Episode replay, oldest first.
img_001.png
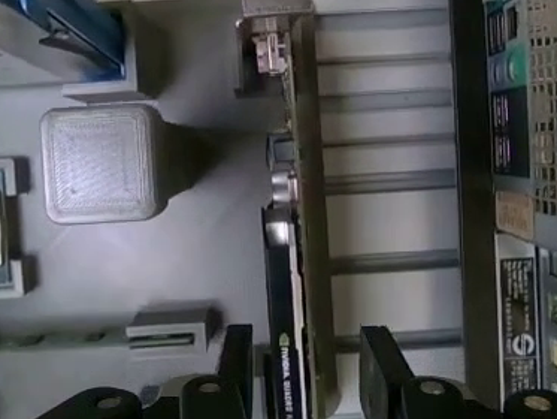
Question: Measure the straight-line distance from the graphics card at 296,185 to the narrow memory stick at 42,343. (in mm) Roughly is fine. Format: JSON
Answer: {"result_mm": 152}

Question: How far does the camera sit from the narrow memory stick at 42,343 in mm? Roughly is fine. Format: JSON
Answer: {"result_mm": 277}

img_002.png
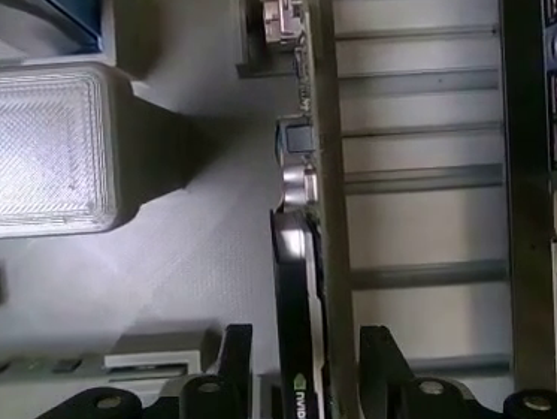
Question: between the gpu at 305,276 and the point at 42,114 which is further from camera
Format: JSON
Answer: {"result": "gpu at 305,276"}

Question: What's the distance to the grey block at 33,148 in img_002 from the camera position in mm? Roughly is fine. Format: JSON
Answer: {"result_mm": 96}

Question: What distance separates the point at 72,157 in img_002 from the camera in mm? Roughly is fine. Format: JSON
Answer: {"result_mm": 96}

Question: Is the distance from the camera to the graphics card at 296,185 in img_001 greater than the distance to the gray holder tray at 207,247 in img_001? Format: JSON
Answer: {"result": false}

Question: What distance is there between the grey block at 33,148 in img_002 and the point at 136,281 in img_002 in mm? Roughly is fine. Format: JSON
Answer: {"result_mm": 149}

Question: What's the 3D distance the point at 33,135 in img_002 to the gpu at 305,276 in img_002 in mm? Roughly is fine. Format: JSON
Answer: {"result_mm": 90}

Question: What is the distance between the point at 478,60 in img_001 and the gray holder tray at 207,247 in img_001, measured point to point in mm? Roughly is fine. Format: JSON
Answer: {"result_mm": 152}

